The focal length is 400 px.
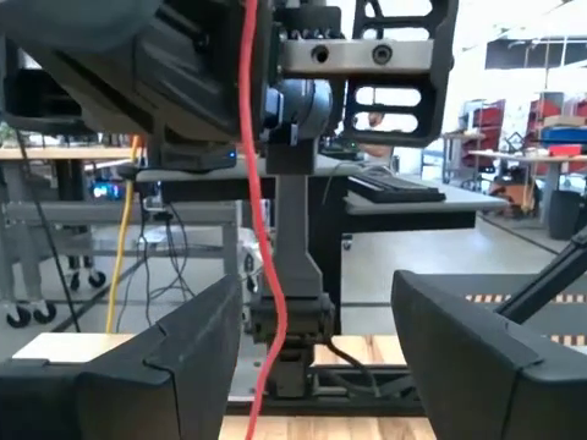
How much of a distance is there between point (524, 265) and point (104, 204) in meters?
2.966

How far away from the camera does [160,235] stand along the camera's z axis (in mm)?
2110

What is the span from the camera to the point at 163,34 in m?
0.106

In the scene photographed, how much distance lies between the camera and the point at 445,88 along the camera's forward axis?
4.88 inches

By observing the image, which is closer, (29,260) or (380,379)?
(380,379)

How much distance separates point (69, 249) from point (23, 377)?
2.579m

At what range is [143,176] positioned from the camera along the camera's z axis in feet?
2.542

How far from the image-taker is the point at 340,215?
830mm

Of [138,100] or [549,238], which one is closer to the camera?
[138,100]

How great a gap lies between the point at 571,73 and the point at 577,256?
511.3 centimetres

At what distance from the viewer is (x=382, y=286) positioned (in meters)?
2.669

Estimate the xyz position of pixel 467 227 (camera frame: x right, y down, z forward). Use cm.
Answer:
(36.9, 1.7, 85.1)

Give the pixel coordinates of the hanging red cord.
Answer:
(251, 183)

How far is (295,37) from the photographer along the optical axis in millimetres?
142

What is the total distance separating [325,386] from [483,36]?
5.064 m

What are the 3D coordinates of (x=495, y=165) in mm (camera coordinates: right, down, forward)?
(2209, -593, 4392)

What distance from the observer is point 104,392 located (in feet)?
0.125

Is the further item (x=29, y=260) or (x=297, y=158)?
(x=29, y=260)
